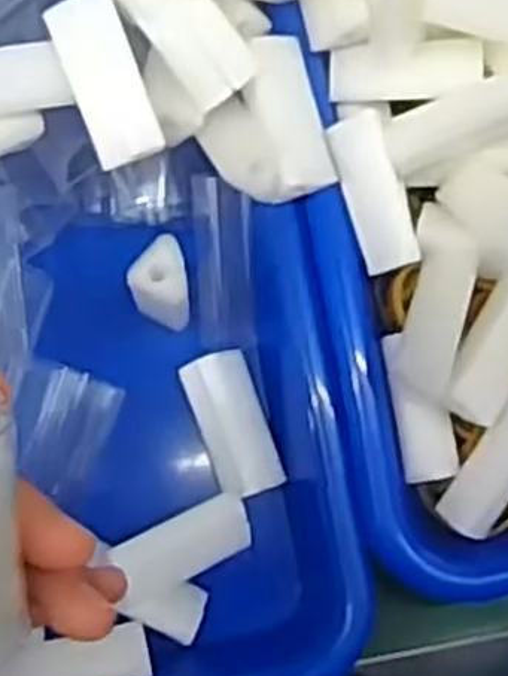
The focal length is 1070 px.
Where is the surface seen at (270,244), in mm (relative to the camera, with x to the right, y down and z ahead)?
(5, -28, 332)

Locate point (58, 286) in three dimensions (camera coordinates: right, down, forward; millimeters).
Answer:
(-62, -16, 338)

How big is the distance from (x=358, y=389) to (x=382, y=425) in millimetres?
13

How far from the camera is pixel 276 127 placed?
316mm

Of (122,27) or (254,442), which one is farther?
(254,442)

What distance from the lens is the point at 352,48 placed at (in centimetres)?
32.6

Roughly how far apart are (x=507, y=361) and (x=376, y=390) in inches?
1.54

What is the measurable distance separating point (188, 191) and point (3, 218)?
0.06 metres

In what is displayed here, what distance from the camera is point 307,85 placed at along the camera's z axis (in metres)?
0.32

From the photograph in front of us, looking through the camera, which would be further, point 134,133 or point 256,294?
point 256,294

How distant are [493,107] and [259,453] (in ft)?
0.41

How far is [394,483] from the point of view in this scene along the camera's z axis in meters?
0.32

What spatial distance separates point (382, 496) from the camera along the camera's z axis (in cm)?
31.7

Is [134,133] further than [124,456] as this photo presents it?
No

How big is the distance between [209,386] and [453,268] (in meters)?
0.08

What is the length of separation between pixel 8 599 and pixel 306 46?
187 mm

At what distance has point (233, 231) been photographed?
13.25 inches

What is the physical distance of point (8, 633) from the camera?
0.731ft

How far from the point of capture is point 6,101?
302 millimetres

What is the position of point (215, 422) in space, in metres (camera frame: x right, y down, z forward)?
(-0.012, 0.026, 0.330)

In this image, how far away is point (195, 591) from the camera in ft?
1.06
